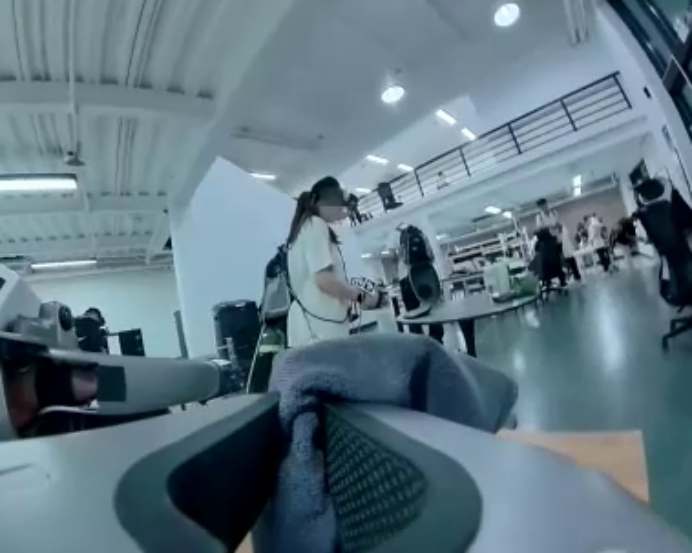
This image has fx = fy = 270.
Tell me which of the spot at column 137, row 145 and the spot at column 316, row 245 sits nearer to the lens. Measured from the camera, the closer of the spot at column 137, row 145 and the spot at column 316, row 245 is the spot at column 316, row 245.
Tell me which of the spot at column 154, row 163 and the spot at column 183, row 238 sits nearer to the lens. Measured from the camera, the closer of the spot at column 154, row 163 and the spot at column 183, row 238 is the spot at column 154, row 163.
Tell me which of the spot at column 209, row 267 and the spot at column 132, row 170 sits nearer to the lens. Measured from the camera, the closer of the spot at column 209, row 267 and the spot at column 132, row 170 is the spot at column 132, row 170.
Give me the direct distance from the spot at column 316, row 245 to the spot at column 183, row 238. The real-world distance between the spot at column 316, row 245 and the spot at column 183, row 238 is approximately 254 cm.
If I'm looking through this camera, how far away is the spot at column 524, row 369? Seen from the camera, the spot at column 524, row 369 lies at a depth of 213 cm.
